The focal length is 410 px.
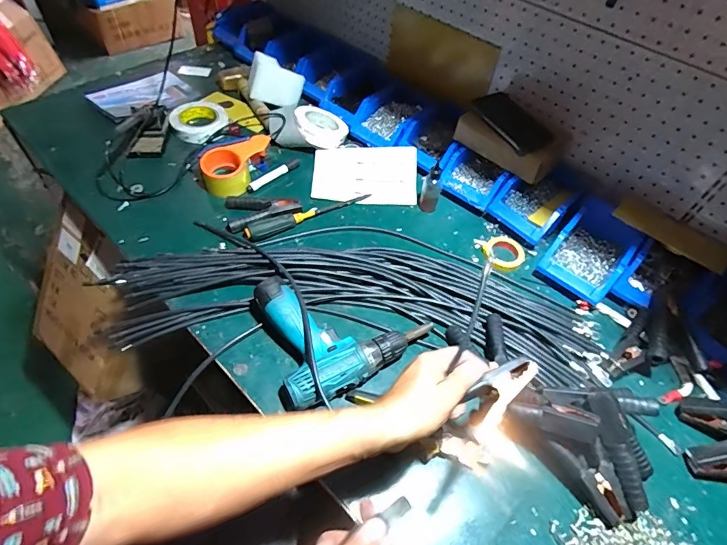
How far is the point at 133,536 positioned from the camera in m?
0.32

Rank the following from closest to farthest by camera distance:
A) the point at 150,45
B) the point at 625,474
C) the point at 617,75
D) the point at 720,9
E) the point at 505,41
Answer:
the point at 625,474 → the point at 720,9 → the point at 617,75 → the point at 505,41 → the point at 150,45

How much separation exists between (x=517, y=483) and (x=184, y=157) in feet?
2.79

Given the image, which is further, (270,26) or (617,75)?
(270,26)

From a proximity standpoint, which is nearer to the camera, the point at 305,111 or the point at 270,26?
the point at 305,111

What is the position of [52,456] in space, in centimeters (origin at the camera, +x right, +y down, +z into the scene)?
(-21.3, 12.6, 28.3)

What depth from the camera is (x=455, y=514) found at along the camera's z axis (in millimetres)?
505

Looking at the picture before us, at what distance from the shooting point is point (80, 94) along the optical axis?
888 millimetres

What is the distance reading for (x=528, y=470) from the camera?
1.768ft

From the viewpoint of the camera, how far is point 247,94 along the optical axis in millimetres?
954

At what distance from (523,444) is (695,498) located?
0.742 feet

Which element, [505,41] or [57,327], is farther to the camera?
[57,327]

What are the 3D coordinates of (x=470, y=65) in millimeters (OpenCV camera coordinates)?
(287, -557, 1113)

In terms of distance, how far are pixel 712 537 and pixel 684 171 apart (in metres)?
0.54

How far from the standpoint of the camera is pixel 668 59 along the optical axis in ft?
2.07

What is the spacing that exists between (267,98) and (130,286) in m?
0.55

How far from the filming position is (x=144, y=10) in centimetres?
174.0

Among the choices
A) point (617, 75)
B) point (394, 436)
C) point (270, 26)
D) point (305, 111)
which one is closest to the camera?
point (394, 436)

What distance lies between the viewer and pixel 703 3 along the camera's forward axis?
572 mm

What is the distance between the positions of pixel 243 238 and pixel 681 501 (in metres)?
0.74

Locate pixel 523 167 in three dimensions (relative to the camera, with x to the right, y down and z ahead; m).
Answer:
(0.290, -0.191, 0.749)

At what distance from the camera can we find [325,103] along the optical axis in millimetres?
946

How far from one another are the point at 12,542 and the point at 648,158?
3.019 ft
